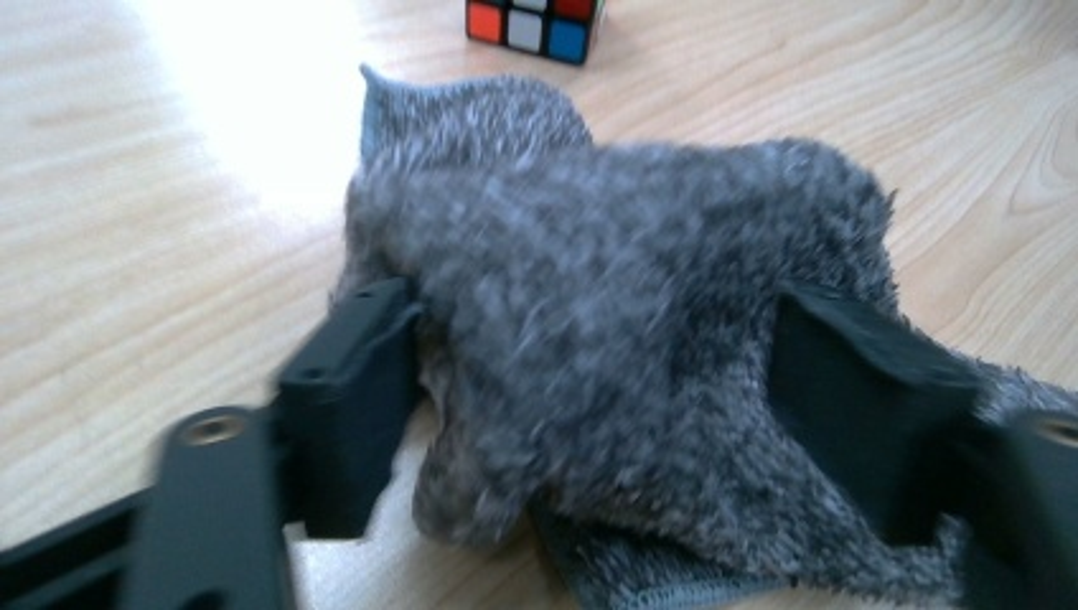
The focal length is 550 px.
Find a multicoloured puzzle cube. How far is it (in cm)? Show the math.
Pixel: (547, 29)
Opposite edges: (469, 31), (596, 31)
Apparent size = 596 - 469 = 127 px
True size: about 5.7 cm
Distance = focal length * true size / apparent size = 550 * 5.7 / 127 = 24.7 cm
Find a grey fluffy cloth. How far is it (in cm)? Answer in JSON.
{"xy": [596, 260], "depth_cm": 8.9}
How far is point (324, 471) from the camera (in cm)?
6.8
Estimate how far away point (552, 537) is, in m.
0.115
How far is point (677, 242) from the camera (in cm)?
9.1
